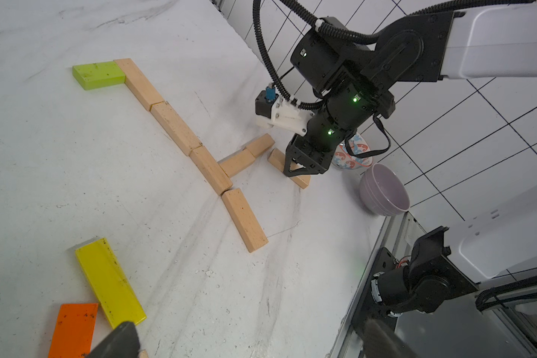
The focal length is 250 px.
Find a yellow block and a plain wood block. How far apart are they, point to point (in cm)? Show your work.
Yellow block: pixel (106, 278), depth ≈ 24.6 cm
Plain wood block: pixel (237, 204), depth ≈ 37.5 cm
Gap in the image plane ≈ 13.6 cm
Depth gap = 37.5 - 24.6 = 12.9 cm
Total distance = √(gap in the image plane² + depth gap²) = √(13.6² + 12.9²) = 18.7 cm
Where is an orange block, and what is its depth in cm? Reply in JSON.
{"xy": [71, 343], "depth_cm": 21.2}
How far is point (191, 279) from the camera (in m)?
0.300
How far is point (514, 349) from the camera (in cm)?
59.9
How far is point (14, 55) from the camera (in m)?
0.322
